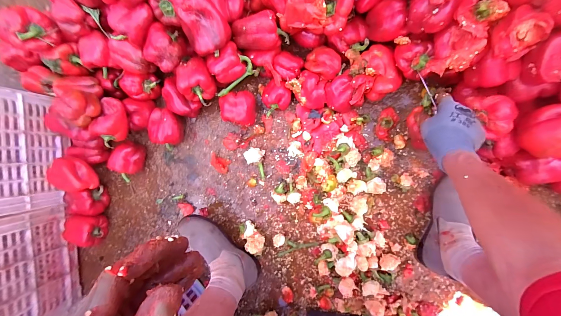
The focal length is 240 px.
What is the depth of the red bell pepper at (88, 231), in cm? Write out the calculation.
Opposite edges: (62, 231), (108, 231)
Real span ≈ 12.6 cm
Span in the image = 108 − 62 = 46 px
Distance = focal length × real span / span in the image = 240 × 12.6 / 46 = 65.7 cm
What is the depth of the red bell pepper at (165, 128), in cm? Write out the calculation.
Opposite edges: (167, 108), (167, 147)
Real span ≈ 10.1 cm
Span in the image = 147 − 108 = 39 px
Distance = focal length × real span / span in the image = 240 × 10.1 / 39 = 62.2 cm
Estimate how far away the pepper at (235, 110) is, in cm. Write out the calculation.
Opposite edges: (219, 107), (256, 107)
Real span ≈ 9.0 cm
Span in the image = 256 − 219 = 37 px
Distance = focal length × real span / span in the image = 240 × 9.0 / 37 = 58.4 cm
